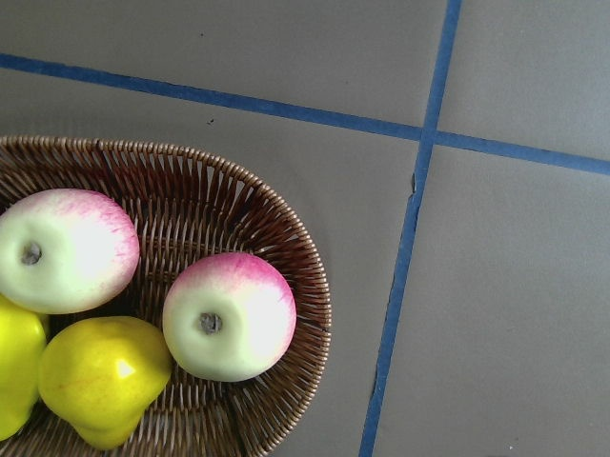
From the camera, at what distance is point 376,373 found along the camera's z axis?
0.34m

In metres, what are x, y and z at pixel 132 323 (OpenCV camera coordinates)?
(-0.112, 0.062, 0.284)

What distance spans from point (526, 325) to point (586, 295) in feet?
0.17

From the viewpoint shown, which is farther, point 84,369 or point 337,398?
point 337,398

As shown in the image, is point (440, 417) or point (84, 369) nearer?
point (84, 369)

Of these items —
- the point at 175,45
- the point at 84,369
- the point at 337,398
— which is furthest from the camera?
the point at 337,398

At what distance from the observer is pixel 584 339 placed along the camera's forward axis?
0.34m

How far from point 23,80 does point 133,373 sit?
228 millimetres

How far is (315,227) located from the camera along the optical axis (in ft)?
1.08

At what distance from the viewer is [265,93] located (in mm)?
321

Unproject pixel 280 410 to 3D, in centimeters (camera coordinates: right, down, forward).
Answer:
(-1.7, 12.6, 30.1)

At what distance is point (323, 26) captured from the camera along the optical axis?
318mm

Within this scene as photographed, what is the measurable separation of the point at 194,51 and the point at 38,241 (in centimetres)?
16.8

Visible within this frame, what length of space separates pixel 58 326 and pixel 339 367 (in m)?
0.20

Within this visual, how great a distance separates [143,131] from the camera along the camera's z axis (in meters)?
0.32

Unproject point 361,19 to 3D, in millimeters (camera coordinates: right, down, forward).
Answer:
(40, -150, 318)

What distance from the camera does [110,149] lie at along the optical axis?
0.28 metres

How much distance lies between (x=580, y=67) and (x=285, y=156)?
0.23 meters

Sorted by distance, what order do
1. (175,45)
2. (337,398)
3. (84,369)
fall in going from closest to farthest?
(84,369) < (175,45) < (337,398)

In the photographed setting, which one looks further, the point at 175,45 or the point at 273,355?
the point at 175,45

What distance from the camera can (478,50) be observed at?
0.32 metres

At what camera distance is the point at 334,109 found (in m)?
0.32

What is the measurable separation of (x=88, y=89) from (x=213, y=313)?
0.20m
